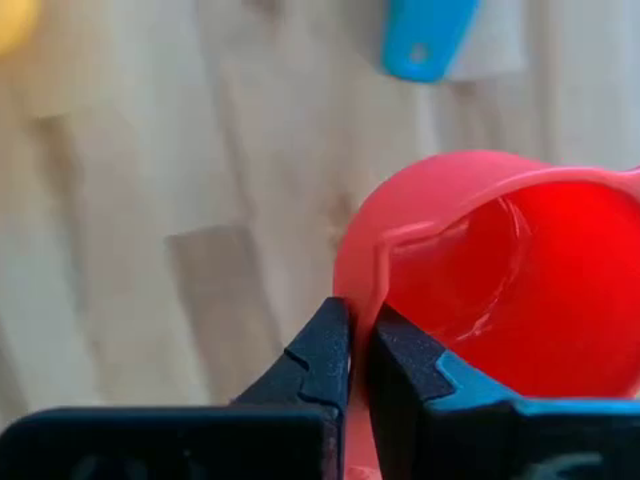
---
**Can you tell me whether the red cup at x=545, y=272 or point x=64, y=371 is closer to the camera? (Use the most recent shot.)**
The red cup at x=545, y=272 is nearer.

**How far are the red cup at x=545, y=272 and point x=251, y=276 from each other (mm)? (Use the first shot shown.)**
Just about 125 millimetres.

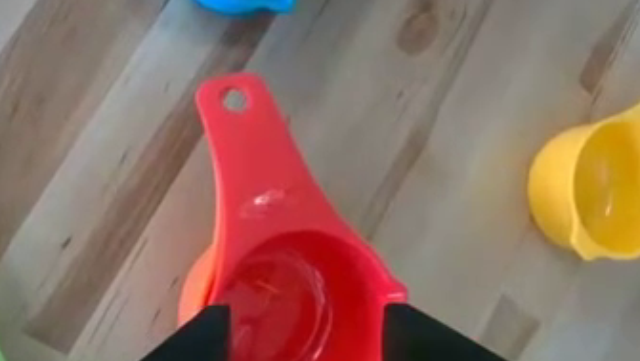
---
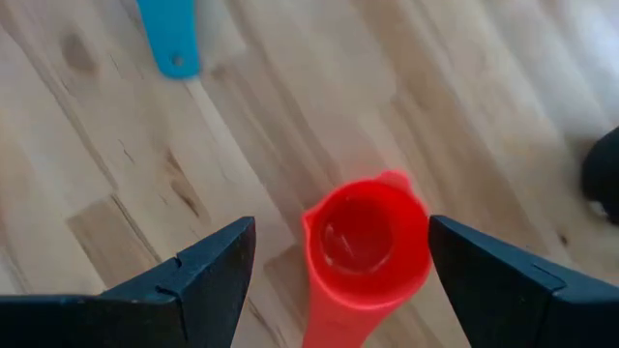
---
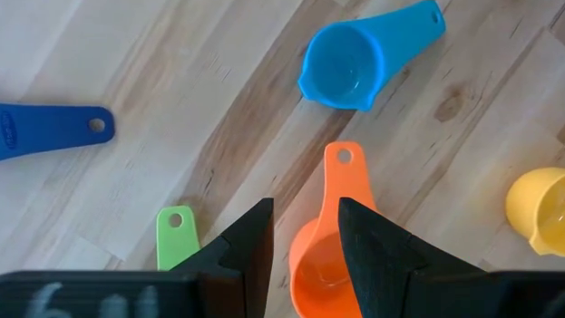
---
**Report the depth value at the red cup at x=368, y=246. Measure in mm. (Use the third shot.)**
About 232 millimetres.

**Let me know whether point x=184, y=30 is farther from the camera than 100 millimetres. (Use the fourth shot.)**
yep

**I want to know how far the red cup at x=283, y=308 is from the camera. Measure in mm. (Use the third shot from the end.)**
The red cup at x=283, y=308 sits about 269 millimetres away.

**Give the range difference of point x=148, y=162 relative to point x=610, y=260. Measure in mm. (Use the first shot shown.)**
by 76 millimetres

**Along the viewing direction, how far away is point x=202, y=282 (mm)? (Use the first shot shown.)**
I'd estimate 205 millimetres.

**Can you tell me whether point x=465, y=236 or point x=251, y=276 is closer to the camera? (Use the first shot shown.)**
Point x=465, y=236 is nearer the lens.

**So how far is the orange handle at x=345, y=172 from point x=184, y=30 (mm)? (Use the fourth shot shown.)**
Looks like 165 millimetres.

